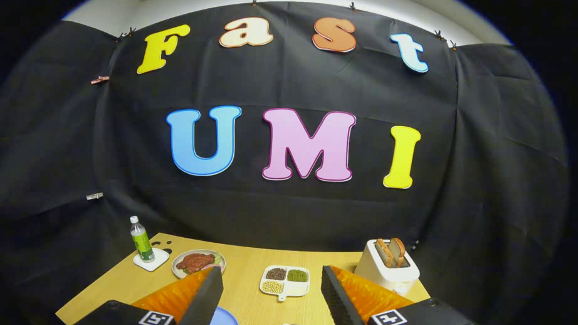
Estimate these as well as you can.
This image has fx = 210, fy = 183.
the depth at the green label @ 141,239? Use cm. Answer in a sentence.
The estimated depth of the green label @ 141,239 from the camera is 57.2 cm.

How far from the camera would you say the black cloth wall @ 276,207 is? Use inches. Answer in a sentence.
The camera sees the black cloth wall @ 276,207 at a depth of 32.6 in.

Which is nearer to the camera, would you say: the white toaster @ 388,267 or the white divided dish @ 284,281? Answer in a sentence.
The white toaster @ 388,267 and the white divided dish @ 284,281 differ in depth, and the closer of them is the white toaster.

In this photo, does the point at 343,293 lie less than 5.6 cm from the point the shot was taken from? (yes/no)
No

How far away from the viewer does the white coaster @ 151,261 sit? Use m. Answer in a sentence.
The distance between the lens and the white coaster @ 151,261 is 0.583 m.

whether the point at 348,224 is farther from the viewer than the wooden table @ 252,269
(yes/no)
Yes

